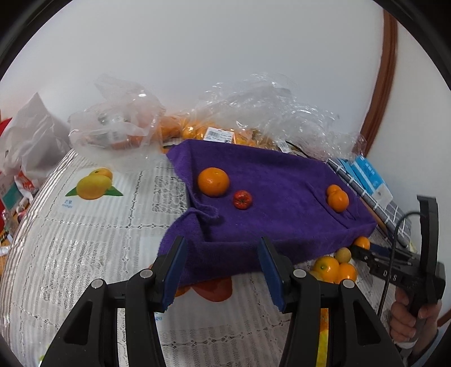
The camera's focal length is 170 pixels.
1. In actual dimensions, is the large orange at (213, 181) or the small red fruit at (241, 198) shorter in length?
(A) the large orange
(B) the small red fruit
B
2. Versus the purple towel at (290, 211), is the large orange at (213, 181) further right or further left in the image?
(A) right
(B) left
B
